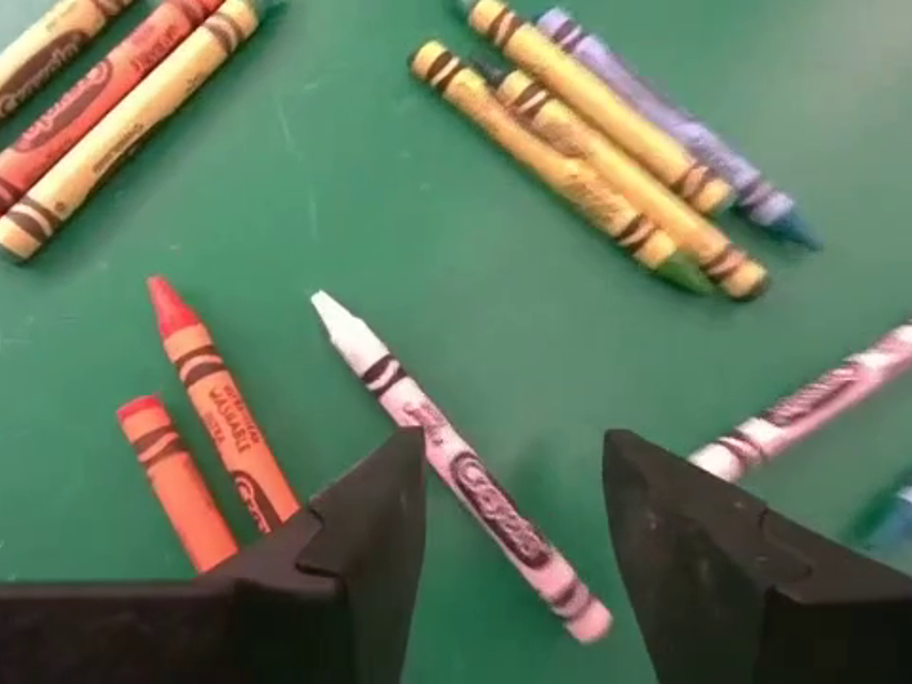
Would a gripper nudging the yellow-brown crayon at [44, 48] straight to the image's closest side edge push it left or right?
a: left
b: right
a
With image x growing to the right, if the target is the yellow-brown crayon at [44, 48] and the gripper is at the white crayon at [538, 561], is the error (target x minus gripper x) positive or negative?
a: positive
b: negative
b
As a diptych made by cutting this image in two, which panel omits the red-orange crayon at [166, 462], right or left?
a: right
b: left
a
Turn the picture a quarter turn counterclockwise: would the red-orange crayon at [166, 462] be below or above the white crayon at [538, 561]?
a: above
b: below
b
